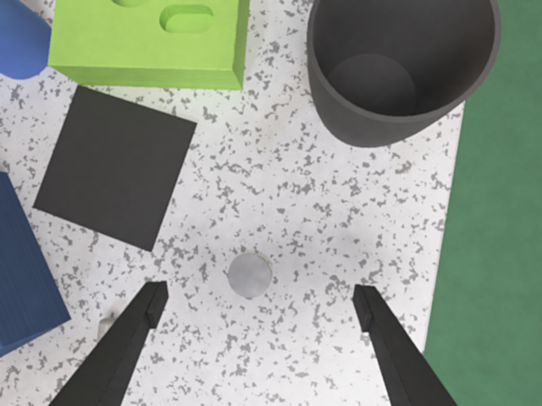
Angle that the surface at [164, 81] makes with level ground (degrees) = 90 deg
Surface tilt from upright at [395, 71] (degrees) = 90 deg
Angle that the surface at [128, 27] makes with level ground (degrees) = 0 deg
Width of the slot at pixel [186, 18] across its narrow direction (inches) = 0.7 in
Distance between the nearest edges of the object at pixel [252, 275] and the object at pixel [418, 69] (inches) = 3.2 in
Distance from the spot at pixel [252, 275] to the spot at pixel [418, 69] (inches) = 5.8 in
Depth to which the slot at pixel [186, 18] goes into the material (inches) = 0.3 in
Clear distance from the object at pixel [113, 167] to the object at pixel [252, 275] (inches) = 1.9 in
